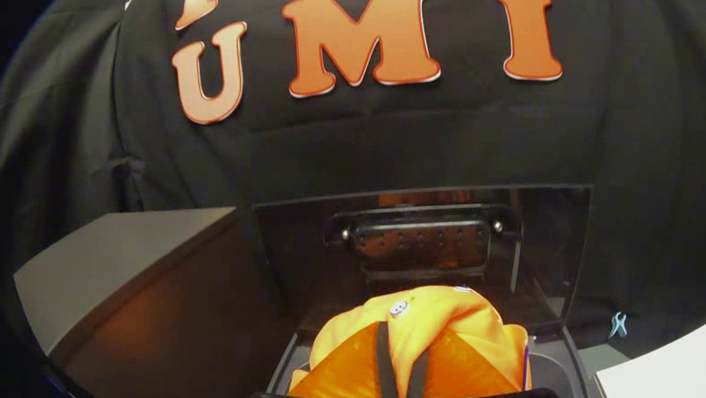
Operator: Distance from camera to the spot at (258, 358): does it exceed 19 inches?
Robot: No
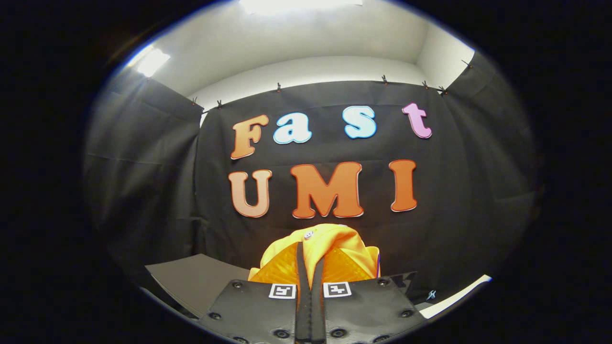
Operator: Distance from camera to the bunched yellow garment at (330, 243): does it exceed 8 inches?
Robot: No
